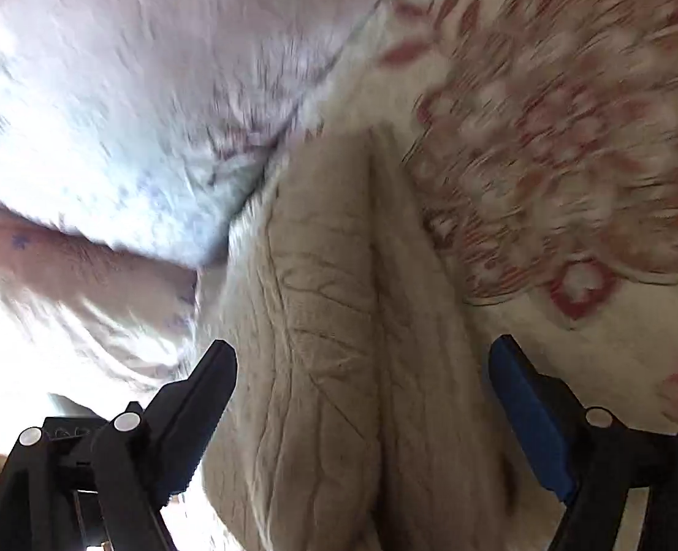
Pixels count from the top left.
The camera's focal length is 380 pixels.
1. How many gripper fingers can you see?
Two
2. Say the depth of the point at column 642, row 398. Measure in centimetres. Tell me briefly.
Looks like 8.0 cm.
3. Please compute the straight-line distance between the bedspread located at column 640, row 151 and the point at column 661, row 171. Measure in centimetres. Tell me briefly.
Around 1.0 cm.
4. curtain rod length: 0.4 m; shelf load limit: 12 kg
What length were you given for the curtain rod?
0.4 m
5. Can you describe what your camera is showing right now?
A folded beige knitted fabric lies between two dark gripper fingers with blue pads, on a cream cloth with a reddish floral pattern, beside some pale, brightly lit fabric.
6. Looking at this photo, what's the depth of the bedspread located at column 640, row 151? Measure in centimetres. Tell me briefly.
Close to 8.3 cm.
